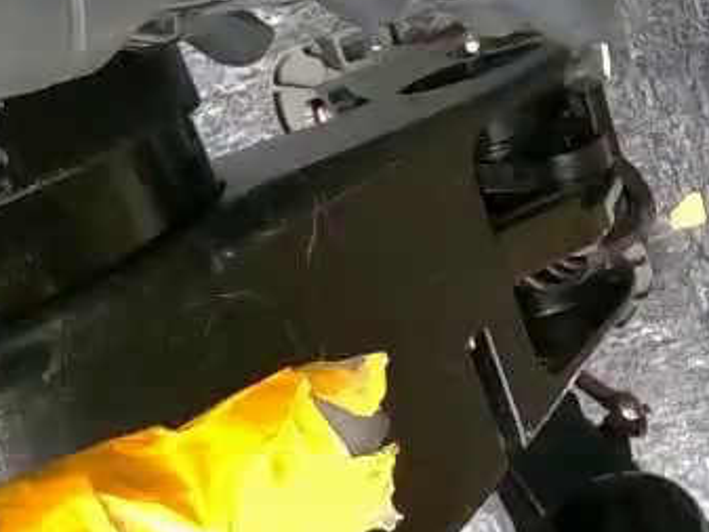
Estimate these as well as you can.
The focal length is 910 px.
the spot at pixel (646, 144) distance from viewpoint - 463 mm
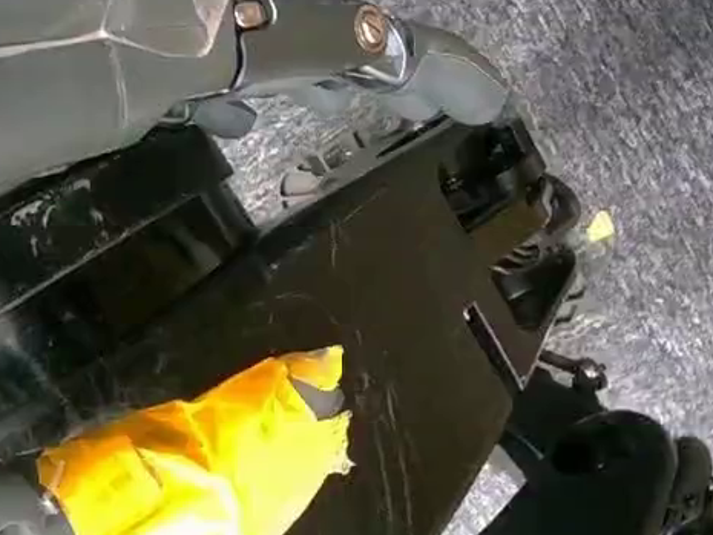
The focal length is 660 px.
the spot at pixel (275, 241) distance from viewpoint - 152 mm
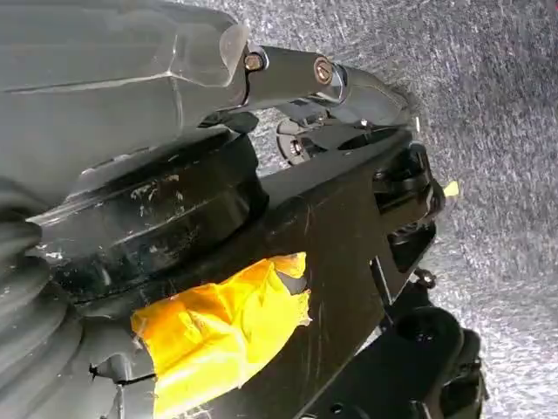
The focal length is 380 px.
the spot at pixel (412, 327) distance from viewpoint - 268 mm
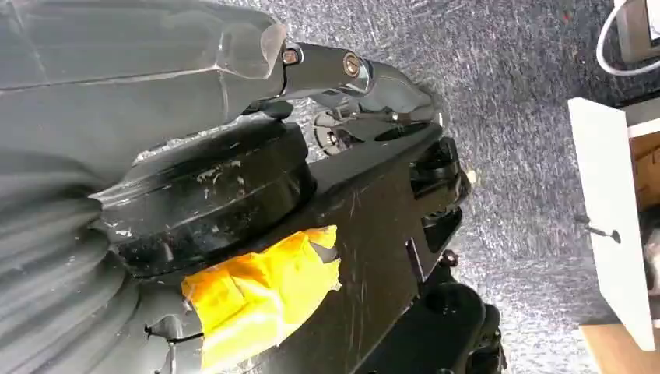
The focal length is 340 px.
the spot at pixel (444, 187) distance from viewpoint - 203 mm
